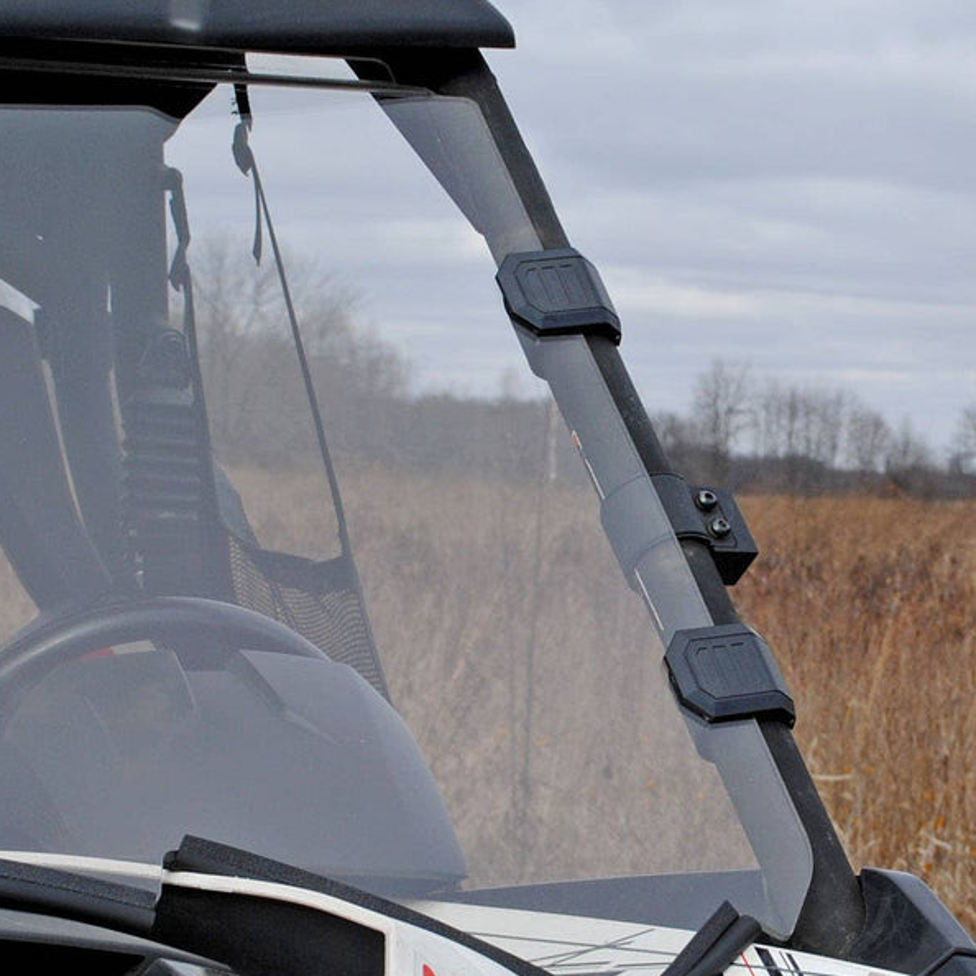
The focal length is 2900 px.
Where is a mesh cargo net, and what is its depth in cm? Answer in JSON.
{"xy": [309, 602], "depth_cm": 252.6}
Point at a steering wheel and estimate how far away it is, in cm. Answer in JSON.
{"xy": [66, 648], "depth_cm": 239.4}
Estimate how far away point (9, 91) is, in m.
2.48
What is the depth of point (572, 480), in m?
2.59
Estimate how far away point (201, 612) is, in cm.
243.4
